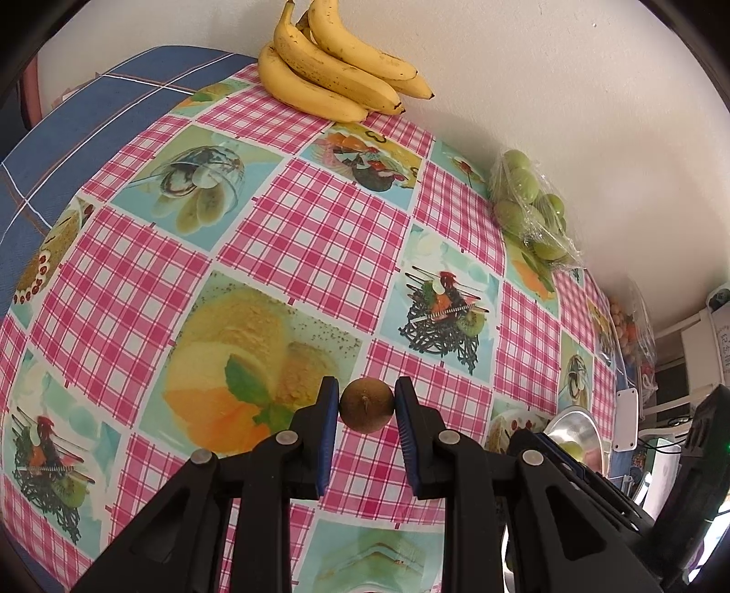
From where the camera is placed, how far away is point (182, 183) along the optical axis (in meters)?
0.175

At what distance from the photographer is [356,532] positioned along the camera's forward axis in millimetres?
145

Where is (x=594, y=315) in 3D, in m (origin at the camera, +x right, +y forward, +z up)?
(0.424, 0.387, -0.004)

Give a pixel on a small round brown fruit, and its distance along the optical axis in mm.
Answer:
(366,404), 111 mm

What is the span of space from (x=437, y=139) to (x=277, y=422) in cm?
40.6

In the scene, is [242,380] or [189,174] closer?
[242,380]

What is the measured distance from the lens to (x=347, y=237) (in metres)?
0.219

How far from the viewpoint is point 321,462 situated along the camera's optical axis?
0.069m

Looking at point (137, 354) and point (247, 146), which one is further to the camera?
point (247, 146)

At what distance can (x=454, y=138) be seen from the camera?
0.344 metres

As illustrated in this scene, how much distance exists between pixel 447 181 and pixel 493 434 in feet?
0.952

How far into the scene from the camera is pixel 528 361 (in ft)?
0.855

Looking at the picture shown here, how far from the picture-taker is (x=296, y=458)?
2.74 inches

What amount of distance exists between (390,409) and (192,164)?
242 mm

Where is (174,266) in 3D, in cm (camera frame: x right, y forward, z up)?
(-12.8, 15.7, 3.2)

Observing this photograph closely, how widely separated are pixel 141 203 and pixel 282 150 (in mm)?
136

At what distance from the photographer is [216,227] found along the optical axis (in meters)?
0.178

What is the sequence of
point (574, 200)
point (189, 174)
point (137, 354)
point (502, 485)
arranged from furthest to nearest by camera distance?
point (574, 200), point (189, 174), point (137, 354), point (502, 485)
